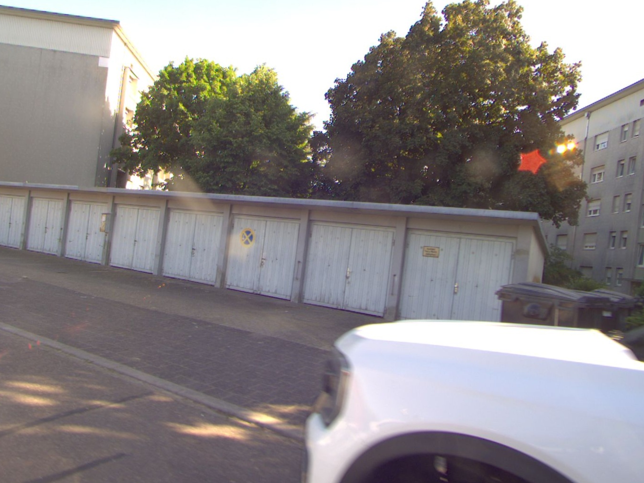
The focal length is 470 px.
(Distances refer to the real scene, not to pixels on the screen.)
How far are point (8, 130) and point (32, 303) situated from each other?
110 ft

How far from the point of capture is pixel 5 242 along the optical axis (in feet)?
67.6

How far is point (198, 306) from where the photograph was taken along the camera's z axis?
10.3 meters

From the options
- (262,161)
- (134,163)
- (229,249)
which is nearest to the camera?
(229,249)

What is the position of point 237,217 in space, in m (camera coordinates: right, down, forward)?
(-2.75, -0.73, 14.61)

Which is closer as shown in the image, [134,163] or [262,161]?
[262,161]

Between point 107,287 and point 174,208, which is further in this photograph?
point 174,208

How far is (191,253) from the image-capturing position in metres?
15.4

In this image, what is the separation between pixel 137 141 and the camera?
33.9 meters

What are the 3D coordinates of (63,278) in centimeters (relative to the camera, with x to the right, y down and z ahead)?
(-727, 99, 1260)

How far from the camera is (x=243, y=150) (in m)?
27.0

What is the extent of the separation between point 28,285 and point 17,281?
0.65m

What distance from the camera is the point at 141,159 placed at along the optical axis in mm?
31418

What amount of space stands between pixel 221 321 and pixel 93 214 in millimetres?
12117

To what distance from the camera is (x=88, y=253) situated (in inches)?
703

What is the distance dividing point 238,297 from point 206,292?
99cm

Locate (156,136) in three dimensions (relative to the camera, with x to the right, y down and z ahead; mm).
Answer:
(-13185, -7945, 36303)

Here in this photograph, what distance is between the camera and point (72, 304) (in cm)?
866

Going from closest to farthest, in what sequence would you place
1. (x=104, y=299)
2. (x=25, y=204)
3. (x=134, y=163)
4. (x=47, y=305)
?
(x=47, y=305)
(x=104, y=299)
(x=25, y=204)
(x=134, y=163)

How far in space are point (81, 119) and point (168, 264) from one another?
82.3 feet

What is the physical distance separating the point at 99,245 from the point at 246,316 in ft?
35.2

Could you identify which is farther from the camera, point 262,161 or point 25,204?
point 262,161

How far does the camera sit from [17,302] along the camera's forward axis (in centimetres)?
813
